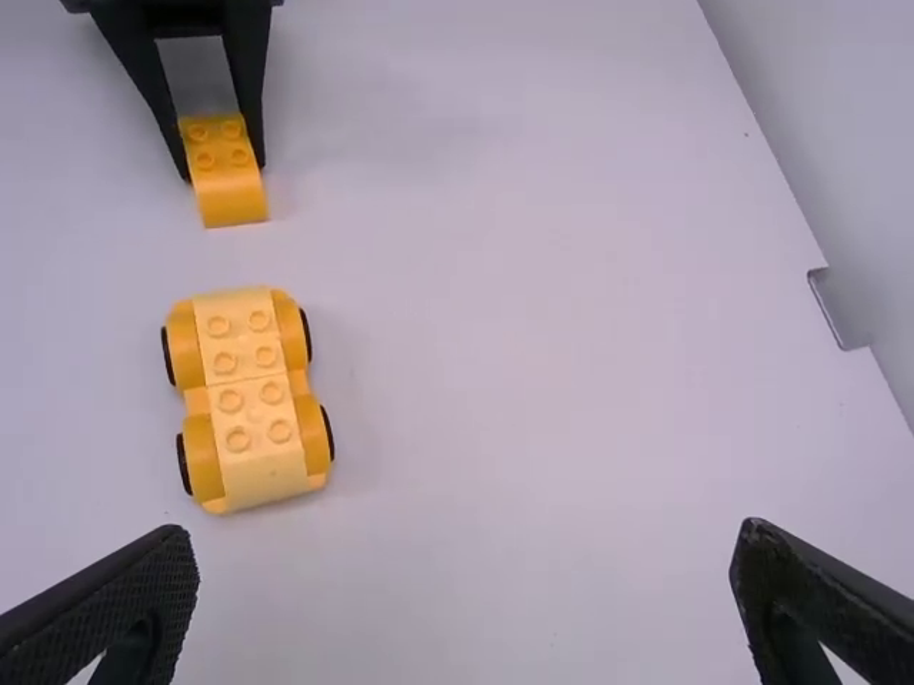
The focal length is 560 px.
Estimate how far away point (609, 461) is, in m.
0.31
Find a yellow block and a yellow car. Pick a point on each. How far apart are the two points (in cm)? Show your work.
Yellow block: pixel (226, 179), depth ≈ 27.2 cm
Yellow car: pixel (254, 441), depth ≈ 22.1 cm
Difference in the image plane ≈ 12.4 cm
Depth difference = 27.2 - 22.1 = 5.1 cm
Total distance = sqrt(difference in the image plane^2 + depth difference^2) = sqrt(12.4^2 + 5.1^2) = 13.4 cm
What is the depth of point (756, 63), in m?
0.49
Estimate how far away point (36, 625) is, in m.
0.06
